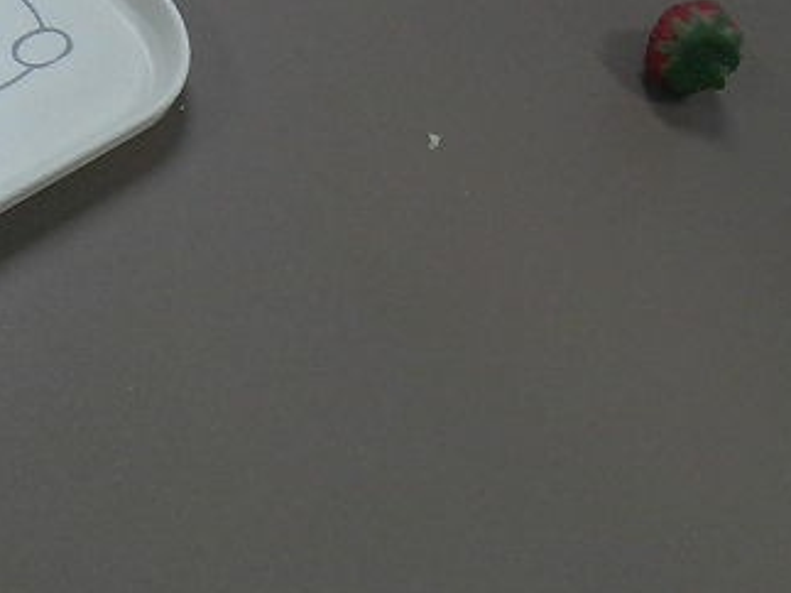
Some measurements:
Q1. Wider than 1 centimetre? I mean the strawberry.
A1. yes

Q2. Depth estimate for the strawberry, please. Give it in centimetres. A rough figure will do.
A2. 39

